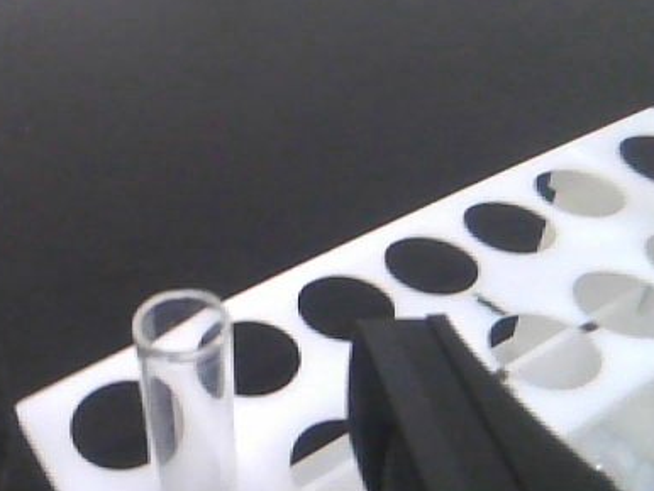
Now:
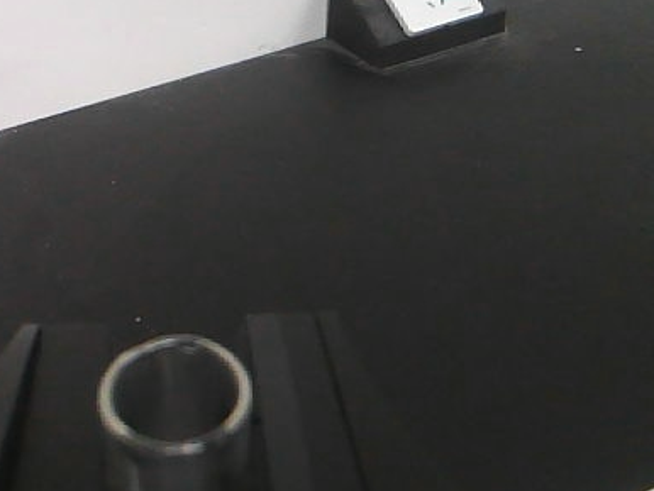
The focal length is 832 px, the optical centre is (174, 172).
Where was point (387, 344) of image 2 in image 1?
[265, 133]
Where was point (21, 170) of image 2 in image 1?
out of view
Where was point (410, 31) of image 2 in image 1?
out of view
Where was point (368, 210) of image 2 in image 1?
[244, 24]
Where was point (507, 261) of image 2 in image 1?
[392, 57]
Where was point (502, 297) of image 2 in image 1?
[388, 86]
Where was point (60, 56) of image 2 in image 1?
out of view
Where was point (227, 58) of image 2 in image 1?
out of view
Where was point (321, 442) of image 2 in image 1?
on the gripper
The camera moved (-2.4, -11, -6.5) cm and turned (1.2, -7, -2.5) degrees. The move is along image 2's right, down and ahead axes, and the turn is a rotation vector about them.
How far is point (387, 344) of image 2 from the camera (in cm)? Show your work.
Same point in image 1: (265, 133)
Lens distortion: small
Corrected for the turn = (265, 133) rotated by (-1.2, 7, 2.5) degrees = (371, 156)
Parallax in y = 156 - 344 = -188 px
Pixels from centre = 156 - 172 = -16 px
Depth = (focal length × move down - pixels from centre × move ahead) / parallax = (832 × (-11) - (-16) × (-6.5)) / (-188) = (-9152 - 104) / (-188) = -9256 / (-188) = 49.2 cm
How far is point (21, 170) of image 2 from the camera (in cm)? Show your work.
Same point in image 1: out of view, so can't triangulate
Depth by eye ≈ 68.0 cm
